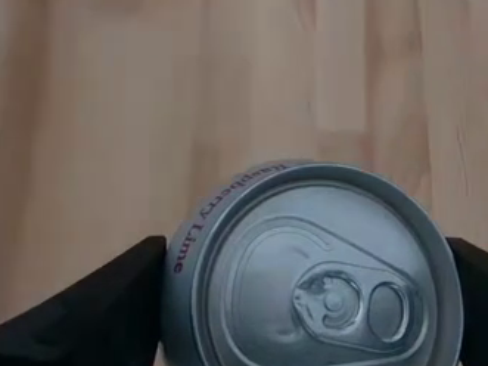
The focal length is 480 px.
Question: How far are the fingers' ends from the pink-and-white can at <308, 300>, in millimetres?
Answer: 21

